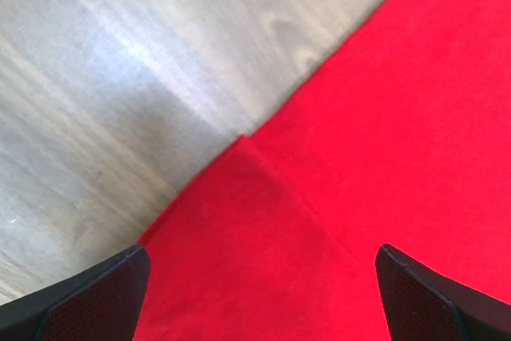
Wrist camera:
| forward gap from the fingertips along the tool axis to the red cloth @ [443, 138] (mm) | 95 |
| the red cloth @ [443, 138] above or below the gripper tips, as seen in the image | above |
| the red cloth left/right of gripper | right |
